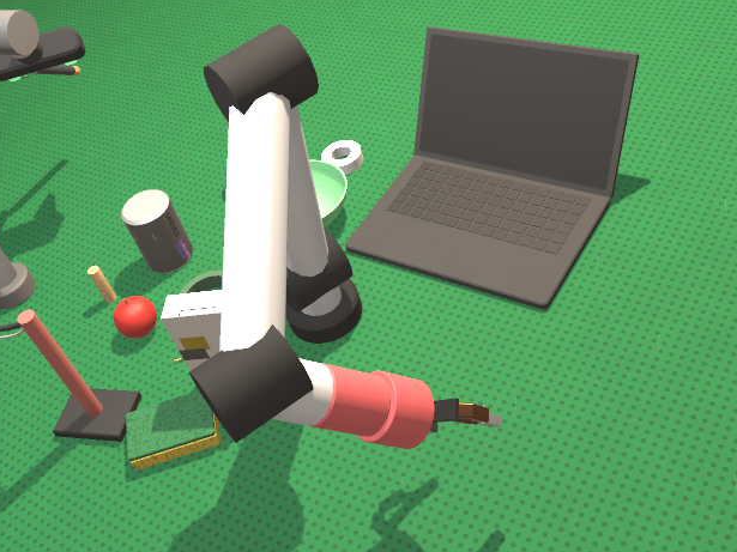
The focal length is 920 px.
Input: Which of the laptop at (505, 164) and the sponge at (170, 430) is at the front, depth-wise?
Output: the sponge
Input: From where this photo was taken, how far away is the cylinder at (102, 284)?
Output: 133cm
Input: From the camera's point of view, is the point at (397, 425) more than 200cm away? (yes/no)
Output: no
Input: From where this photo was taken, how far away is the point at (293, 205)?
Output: 102cm
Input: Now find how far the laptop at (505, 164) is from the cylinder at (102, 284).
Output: 61cm
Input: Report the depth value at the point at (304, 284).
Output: 114cm
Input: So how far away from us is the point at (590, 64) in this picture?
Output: 123cm
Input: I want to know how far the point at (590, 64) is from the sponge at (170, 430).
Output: 72cm
